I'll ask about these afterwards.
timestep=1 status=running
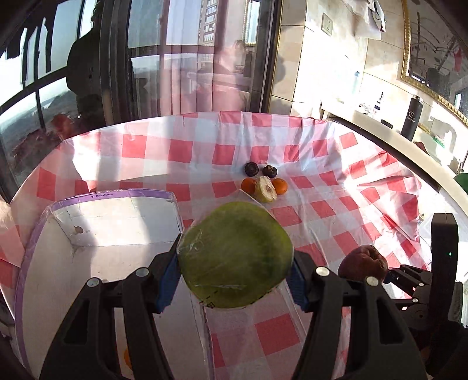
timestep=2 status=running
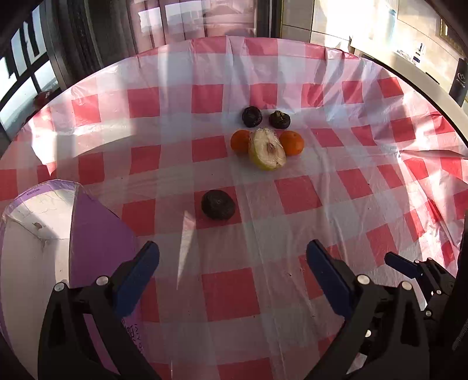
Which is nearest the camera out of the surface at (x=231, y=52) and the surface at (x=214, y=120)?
the surface at (x=231, y=52)
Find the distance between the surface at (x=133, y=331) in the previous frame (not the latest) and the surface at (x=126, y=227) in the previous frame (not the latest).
259 mm
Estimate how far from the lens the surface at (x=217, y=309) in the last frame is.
159 mm
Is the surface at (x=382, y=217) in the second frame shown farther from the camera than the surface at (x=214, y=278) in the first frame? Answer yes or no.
yes
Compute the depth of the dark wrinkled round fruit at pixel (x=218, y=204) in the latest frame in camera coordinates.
201 mm
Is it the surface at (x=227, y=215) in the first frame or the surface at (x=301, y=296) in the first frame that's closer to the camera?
the surface at (x=301, y=296) in the first frame
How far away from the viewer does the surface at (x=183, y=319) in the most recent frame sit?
152 mm
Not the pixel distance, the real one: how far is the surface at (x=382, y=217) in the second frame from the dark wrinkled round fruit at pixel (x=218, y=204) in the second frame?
249 mm
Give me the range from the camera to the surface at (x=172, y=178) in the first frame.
408 mm
